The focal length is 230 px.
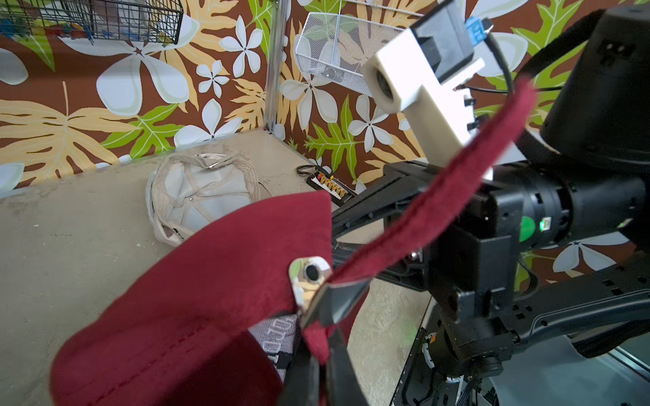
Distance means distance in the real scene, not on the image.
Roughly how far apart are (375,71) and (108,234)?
523mm

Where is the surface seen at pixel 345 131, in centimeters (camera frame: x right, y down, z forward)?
(7.2, -19.9, 70.6)

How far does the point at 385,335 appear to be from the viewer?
1.344ft

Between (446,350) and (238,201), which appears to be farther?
(238,201)

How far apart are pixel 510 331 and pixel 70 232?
0.701 meters

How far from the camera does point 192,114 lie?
65.1cm

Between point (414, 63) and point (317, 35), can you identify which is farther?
point (317, 35)

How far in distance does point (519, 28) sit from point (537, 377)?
0.594m

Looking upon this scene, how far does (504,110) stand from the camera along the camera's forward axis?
66 millimetres

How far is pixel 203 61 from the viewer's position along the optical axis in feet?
1.970

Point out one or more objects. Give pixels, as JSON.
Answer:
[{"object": "strap", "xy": [439, 196]}, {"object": "metal buckle", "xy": [311, 275]}]

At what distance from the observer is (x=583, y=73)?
0.386 ft

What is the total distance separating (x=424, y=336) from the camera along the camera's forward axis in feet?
1.384

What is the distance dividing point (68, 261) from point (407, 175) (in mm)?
523

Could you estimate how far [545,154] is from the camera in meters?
0.141

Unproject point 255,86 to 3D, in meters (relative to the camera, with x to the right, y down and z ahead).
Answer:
(-0.227, -0.358, 0.768)

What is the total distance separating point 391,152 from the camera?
2.100 feet

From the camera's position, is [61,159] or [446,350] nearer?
[446,350]
